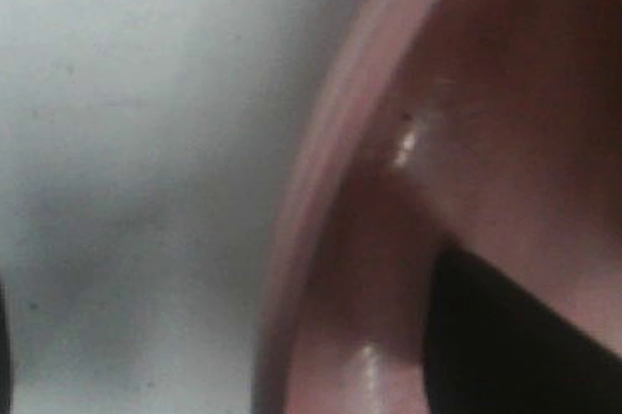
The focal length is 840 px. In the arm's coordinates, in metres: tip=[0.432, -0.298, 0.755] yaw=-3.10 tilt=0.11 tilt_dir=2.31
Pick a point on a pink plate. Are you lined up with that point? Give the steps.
Pink plate: pixel (300, 207)
Spot straight below the gripper: (203, 325)
Error right in the image: about 0.011 m
Error up in the image: about 0.024 m
Image right, in the arm's axes = (cos(yaw), sin(yaw)) = (cos(-3.10), sin(-3.10)) = (-0.999, -0.042)
Image up, in the arm's axes = (-sin(yaw), cos(yaw)) = (0.042, -0.999)
Move = error right * image right + error up * image up = 0.011 * (-0.999, -0.042) + 0.024 * (0.042, -0.999) = (-0.010, -0.024) m
Target = tip + move = (0.432, -0.298) + (-0.010, -0.024) = (0.422, -0.322) m
Distance to move = sqrt((-0.010)^2 + (-0.024)^2) = 0.026 m
Lined up (within 0.02 m)? 0.026 >= 0.02, so no
